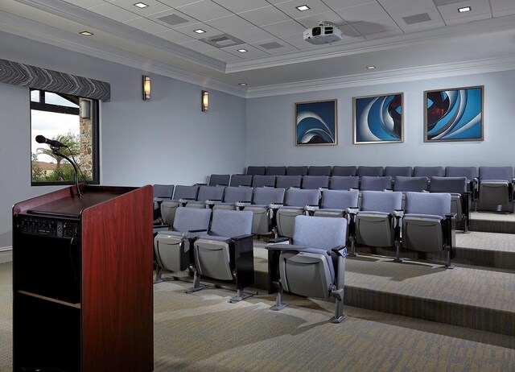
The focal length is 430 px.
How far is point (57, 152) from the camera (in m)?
2.236
